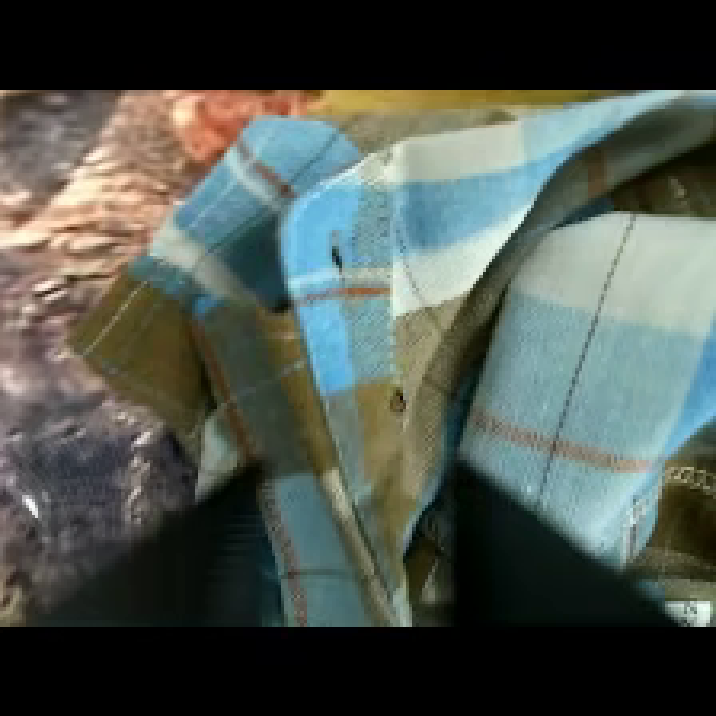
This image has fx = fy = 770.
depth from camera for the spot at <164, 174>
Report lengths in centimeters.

Depth: 17 centimeters.

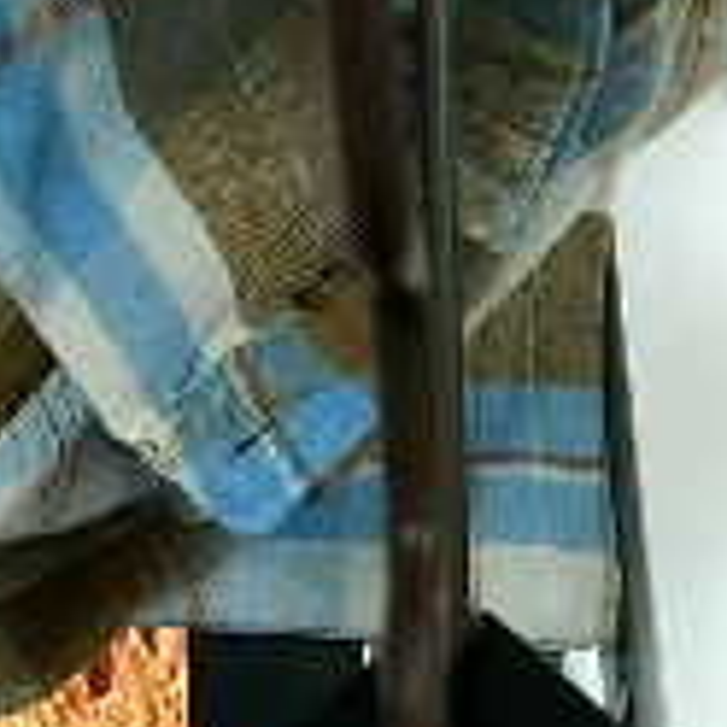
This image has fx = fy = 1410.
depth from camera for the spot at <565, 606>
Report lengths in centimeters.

Depth: 31 centimeters.

